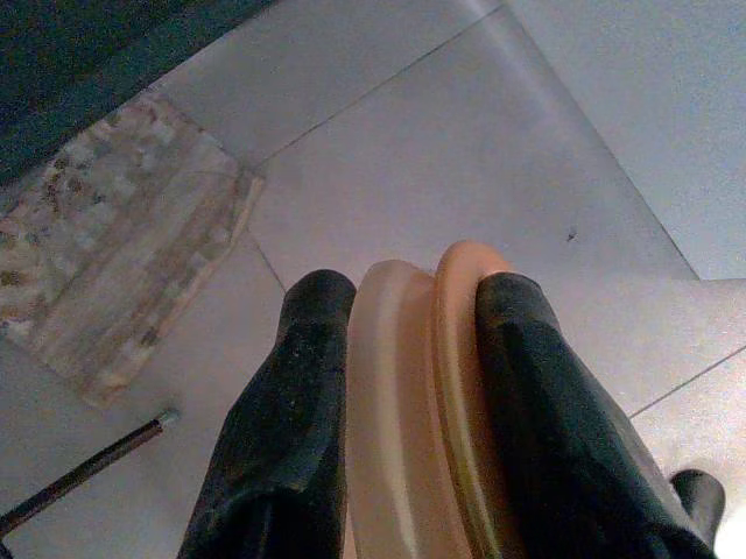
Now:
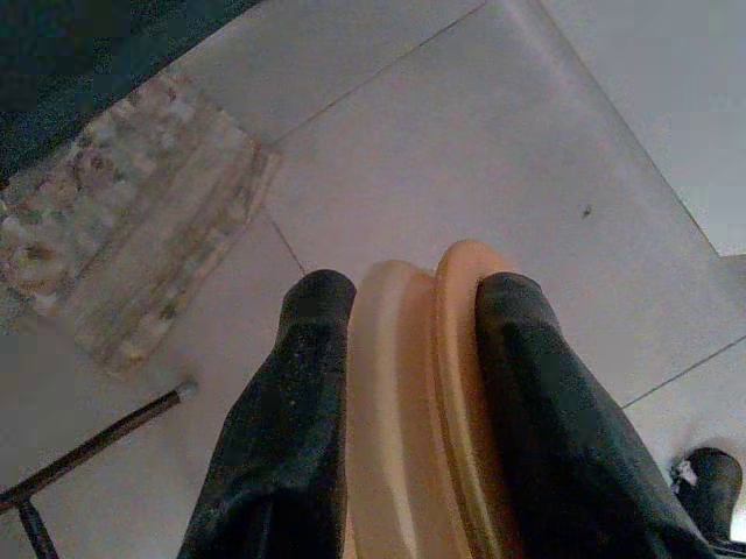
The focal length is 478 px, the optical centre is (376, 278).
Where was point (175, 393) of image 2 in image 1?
[157, 422]
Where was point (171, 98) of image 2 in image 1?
[152, 119]
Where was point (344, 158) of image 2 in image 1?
[329, 181]
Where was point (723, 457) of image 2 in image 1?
[706, 477]
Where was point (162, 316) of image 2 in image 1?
[143, 342]
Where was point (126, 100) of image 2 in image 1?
[105, 121]
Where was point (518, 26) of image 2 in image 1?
[501, 50]
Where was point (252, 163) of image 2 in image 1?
[235, 186]
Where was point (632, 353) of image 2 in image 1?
[617, 375]
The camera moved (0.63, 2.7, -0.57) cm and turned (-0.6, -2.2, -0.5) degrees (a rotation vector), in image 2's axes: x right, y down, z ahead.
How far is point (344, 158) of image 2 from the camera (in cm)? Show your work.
Match in image 1: (329, 181)
Lens distortion: small
With the camera's turn undone = (329, 181) rotated by (0.6, 2.2, 0.5) degrees = (348, 176)
Parallax in y = 176 - 158 = 18 px
Pixels from centre = 176 - 278 = -102 px
Depth = (focal length * move down - pixels from centre * move ahead) / parallax = (478 * 2.7 - (-102) * (-0.57)) / 18 = (1290.6 - 58.14) / 18 = 1232.46 / 18 = 68.5 cm
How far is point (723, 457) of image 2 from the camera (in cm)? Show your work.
Match in image 1: (706, 477)
Lens distortion: small
With the camera's turn undone = (706, 477) rotated by (0.6, 2.2, 0.5) degrees = (731, 480)
Parallax in y = 480 - 457 = 23 px
Pixels from centre = 480 - 278 = 202 px
Depth = (focal length * move down - pixels from centre * move ahead) / parallax = (478 * 2.7 - 202 * (-0.57)) / 23 = (1290.6 - (-115.14)) / 23 = 1405.74 / 23 = 61.1 cm
